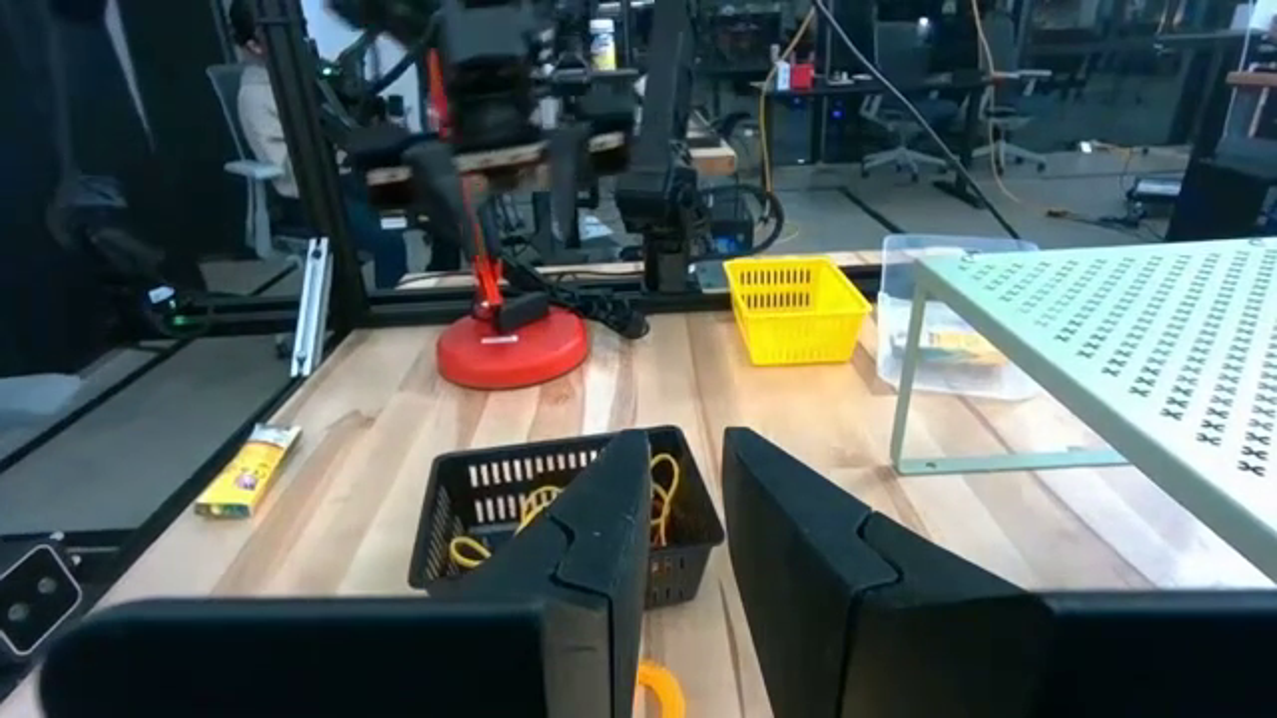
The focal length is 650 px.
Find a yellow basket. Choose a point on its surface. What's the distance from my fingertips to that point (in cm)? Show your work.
Where the fingertips would meet: pixel (697, 465), depth ≈ 10.9 cm
Yellow basket: pixel (791, 290), depth ≈ 69.9 cm
Forward = object depth − fingertip depth = 69.9 − 10.9 = 59.0 cm
Right of the fingertips ≈ 15.7 cm
Down from the fingertips ≈ -8.8 cm
Distance = √(forward² + right² + down²) = √(59.0² + 15.7² + (-8.8)²) = 61.7 cm
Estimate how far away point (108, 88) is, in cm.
300.6
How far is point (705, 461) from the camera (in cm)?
47.6
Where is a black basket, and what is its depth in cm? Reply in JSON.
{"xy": [481, 479], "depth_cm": 40.4}
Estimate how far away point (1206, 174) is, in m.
2.780
